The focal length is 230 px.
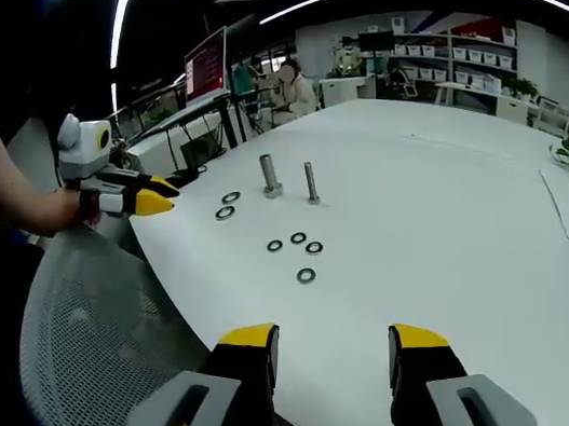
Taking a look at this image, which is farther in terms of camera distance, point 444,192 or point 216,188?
point 216,188

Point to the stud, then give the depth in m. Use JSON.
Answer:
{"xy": [311, 182], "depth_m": 0.310}

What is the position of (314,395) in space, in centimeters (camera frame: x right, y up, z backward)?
(1.6, -13.0, -12.4)

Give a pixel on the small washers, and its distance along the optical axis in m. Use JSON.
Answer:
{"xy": [307, 275], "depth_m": 0.221}

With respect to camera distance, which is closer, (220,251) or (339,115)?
(220,251)

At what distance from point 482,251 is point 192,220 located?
1.394 ft

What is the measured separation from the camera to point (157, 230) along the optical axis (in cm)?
39.0

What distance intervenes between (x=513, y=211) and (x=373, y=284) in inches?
9.71

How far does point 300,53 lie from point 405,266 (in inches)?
244.30

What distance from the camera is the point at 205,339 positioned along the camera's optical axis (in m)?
0.185

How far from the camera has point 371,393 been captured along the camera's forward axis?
0.113m

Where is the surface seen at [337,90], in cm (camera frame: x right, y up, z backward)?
(75.2, 194.9, -313.5)

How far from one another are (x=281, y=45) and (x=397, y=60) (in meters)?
2.858

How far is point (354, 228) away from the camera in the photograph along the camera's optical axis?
0.259m

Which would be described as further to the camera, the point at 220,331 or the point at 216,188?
the point at 216,188

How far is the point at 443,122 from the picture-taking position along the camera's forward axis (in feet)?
1.822

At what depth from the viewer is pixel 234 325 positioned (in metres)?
0.193

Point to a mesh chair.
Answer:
(104, 326)

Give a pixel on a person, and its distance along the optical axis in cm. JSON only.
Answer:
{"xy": [293, 91], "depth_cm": 218.0}

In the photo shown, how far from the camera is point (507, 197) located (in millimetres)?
221

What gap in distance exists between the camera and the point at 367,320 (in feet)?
0.533
